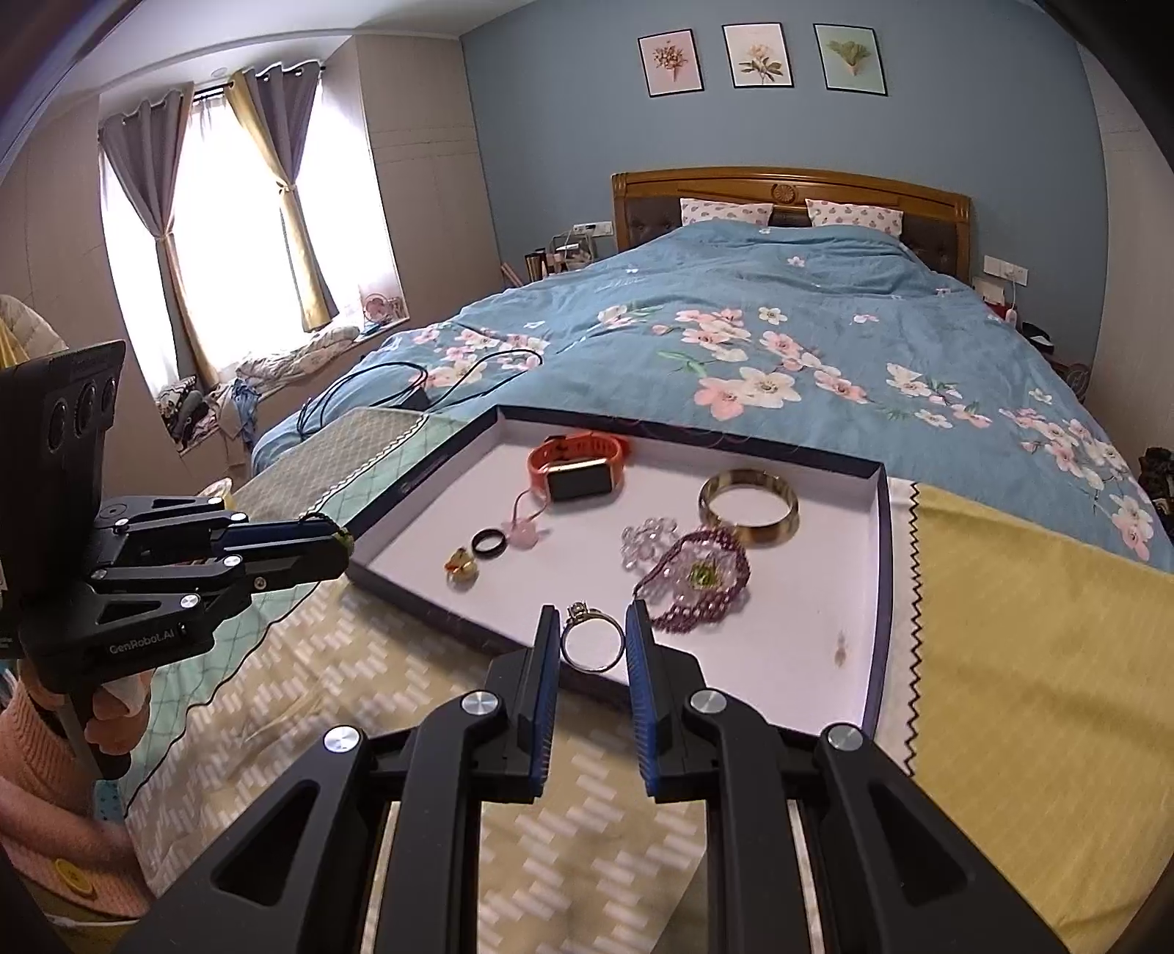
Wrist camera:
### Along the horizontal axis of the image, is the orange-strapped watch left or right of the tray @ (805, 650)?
Left

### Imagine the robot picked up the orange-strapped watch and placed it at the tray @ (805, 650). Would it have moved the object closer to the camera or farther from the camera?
Closer

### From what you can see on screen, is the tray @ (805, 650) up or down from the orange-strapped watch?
Down

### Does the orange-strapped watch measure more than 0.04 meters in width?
Yes

